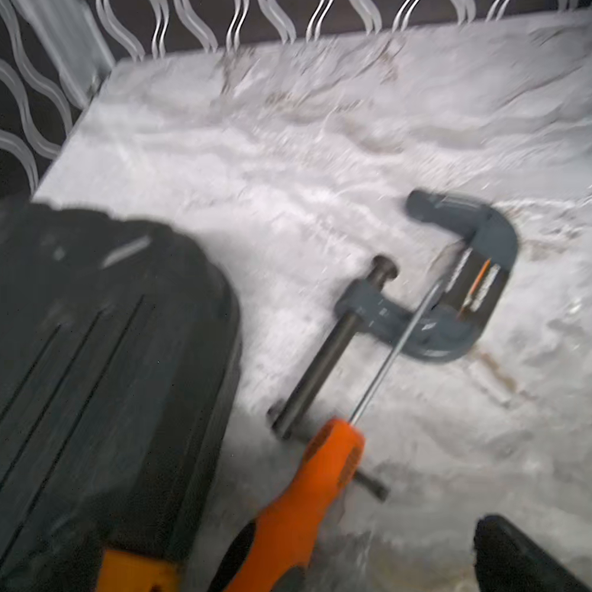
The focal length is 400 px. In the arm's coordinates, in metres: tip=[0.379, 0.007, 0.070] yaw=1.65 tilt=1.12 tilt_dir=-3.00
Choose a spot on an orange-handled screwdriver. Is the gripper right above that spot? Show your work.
Orange-handled screwdriver: at (282, 534)
Where the gripper would land: (310, 567)
Error right in the image ≈ -0.007 m
Error up in the image ≈ 0.009 m
Image right, in the arm's axes = (cos(yaw), sin(yaw)) = (cos(1.65), sin(1.65)) = (-0.079, 0.997)
Image up, in the arm's axes = (-sin(yaw), cos(yaw)) = (-0.997, -0.079)
Move = error right × image right + error up × image up = -0.007 × (-0.079, 0.997) + 0.009 × (-0.997, -0.079) = (-0.008, -0.008) m
Target = tip + move = (0.379, 0.007) + (-0.008, -0.008) = (0.371, -0.001) m
Length of the move = √((-0.008)² + (-0.008)²) = 0.011 m
Lined up (within 0.02 m)? 0.011 < 0.02, so yes
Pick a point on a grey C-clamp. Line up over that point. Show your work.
Grey C-clamp: at (498, 244)
Where the gripper would land: (310, 567)
Error right in the image ≈ 0.099 m
Error up in the image ≈ 0.129 m
Image right, in the arm's axes = (cos(yaw), sin(yaw)) = (cos(1.65), sin(1.65)) = (-0.079, 0.997)
Image up, in the arm's axes = (-sin(yaw), cos(yaw)) = (-0.997, -0.079)
Move = error right × image right + error up × image up = 0.099 × (-0.079, 0.997) + 0.129 × (-0.997, -0.079) = (-0.136, 0.089) m
Target = tip + move = (0.379, 0.007) + (-0.136, 0.089) = (0.243, 0.096) m
Length of the move = √((-0.136)² + 0.089²) = 0.163 m
Lined up to begin with (within 0.02 m)? 0.163 ≥ 0.02, so no
